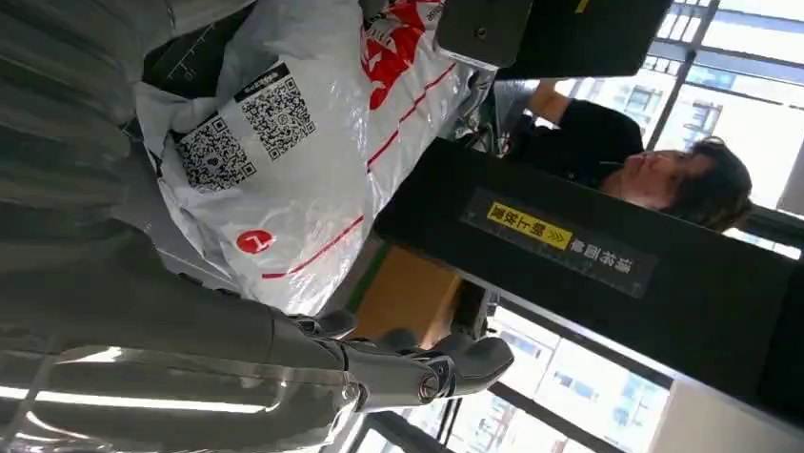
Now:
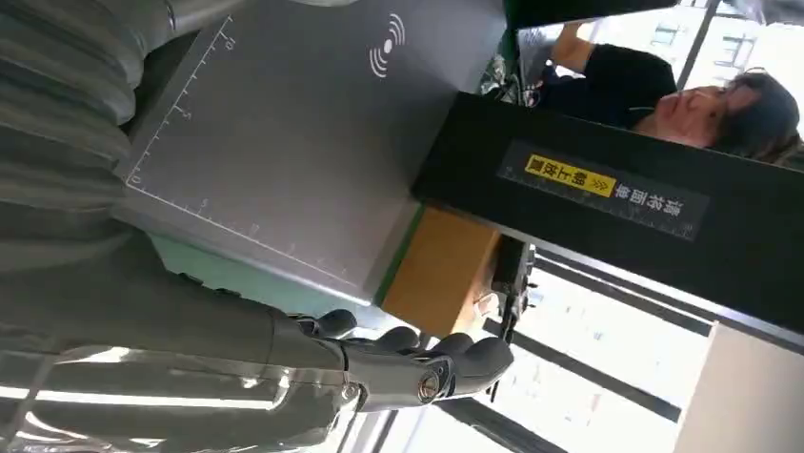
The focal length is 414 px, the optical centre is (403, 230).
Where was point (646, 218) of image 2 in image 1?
[597, 273]
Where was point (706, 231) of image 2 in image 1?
[653, 290]
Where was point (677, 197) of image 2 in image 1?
[628, 256]
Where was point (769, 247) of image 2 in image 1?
[709, 311]
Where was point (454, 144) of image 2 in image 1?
[422, 185]
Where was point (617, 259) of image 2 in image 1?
[569, 312]
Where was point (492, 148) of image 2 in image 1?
[458, 192]
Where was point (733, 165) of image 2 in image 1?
[680, 229]
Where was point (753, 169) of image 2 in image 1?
[698, 234]
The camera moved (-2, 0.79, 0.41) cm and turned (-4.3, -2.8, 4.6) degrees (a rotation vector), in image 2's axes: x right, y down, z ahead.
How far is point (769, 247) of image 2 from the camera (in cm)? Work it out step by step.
Match in image 1: (709, 311)
Lens distortion: small
Without the rotation = (709, 311) rotated by (4.3, 2.8, -4.6) degrees = (743, 255)
Disparity in x = 743 - 769 = -26 px
Pixels from centre = 743 - 403 = 340 px
Depth = (focal length * move right - pixels from centre * move ahead) / disparity = (414 * (-2) - 340 * 0.41) / (-26) = (-828 - 139.4) / (-26) = -967.4 / (-26) = 37.2 cm
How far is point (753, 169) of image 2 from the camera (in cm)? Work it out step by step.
Match in image 1: (698, 234)
Lens distortion: small
Without the rotation = (698, 234) rotated by (4.3, 2.8, -4.6) degrees = (729, 177)
Disparity in x = 729 - 753 = -24 px
Pixels from centre = 729 - 403 = 326 px
Depth = (focal length * move right - pixels from centre * move ahead) / disparity = (414 * (-2) - 326 * 0.41) / (-24) = (-828 - 133.66) / (-24) = -961.66 / (-24) = 40.1 cm
